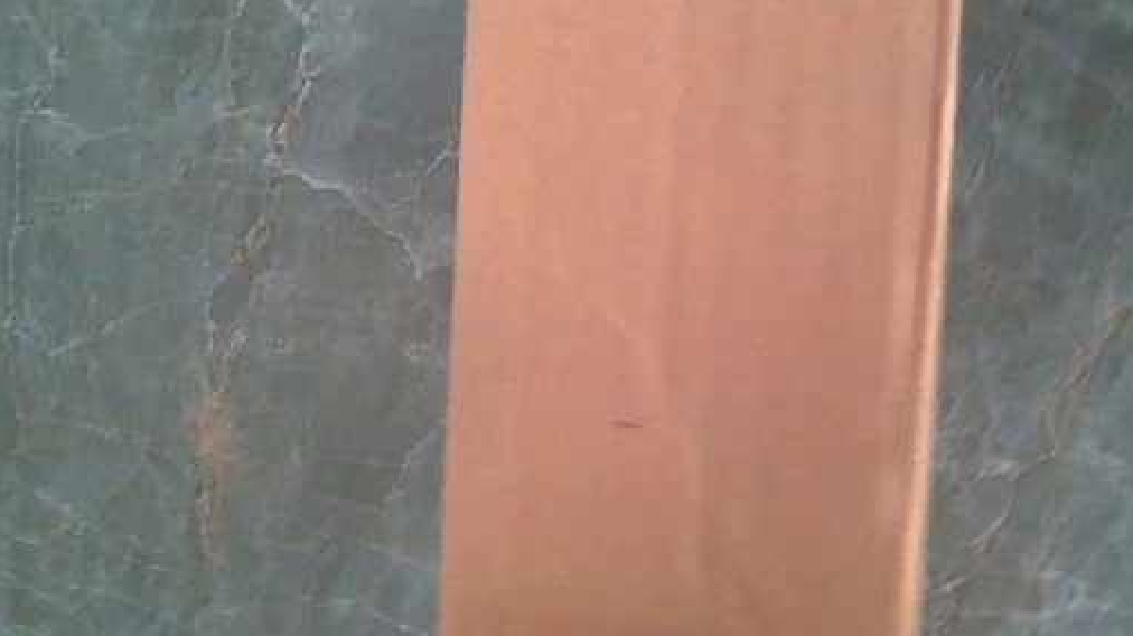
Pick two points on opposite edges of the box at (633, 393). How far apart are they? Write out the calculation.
Real span ≈ 4.2 cm
Edge pixels: (453, 384), (931, 410)
Apparent span = √((931 - 453)² + (410 - 384)²) = 479 px
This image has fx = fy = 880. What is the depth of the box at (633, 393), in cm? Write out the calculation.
Distance from the camera = focal length × real span / apparent span = 880 × 4.2 / 479 = 7.7 cm
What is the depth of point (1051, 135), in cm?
16.7
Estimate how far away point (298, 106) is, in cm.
19.0
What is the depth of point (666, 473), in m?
0.08
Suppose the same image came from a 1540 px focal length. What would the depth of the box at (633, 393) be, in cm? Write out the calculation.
Distance from the camera = focal length × real span / apparent span = 1540 × 4.2 / 479 = 13.5 cm
